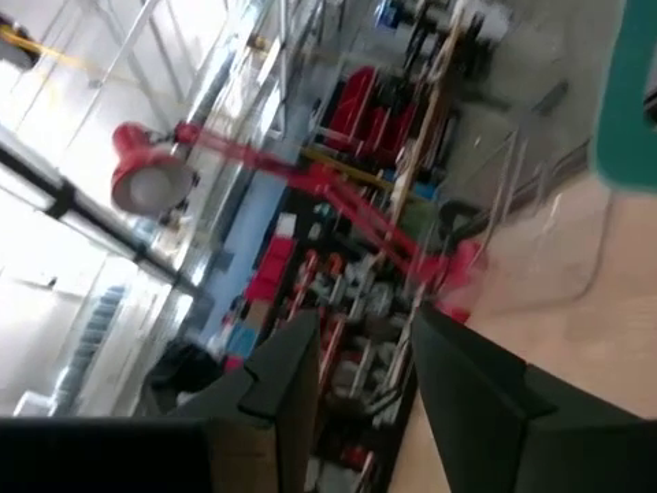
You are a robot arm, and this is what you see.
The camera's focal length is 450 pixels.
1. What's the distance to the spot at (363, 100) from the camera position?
I'd estimate 14.5 ft.
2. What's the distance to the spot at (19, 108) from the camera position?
I'd estimate 8.6 ft.
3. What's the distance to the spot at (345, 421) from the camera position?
I'd estimate 2.4 ft.
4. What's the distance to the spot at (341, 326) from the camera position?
I'd estimate 7.9 ft.
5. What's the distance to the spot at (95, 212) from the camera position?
I'd estimate 8.3 ft.
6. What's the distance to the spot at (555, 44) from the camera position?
I'd estimate 10.3 ft.
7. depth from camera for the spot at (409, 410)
2.4 ft from the camera.
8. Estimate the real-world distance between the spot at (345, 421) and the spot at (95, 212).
About 7.6 ft.
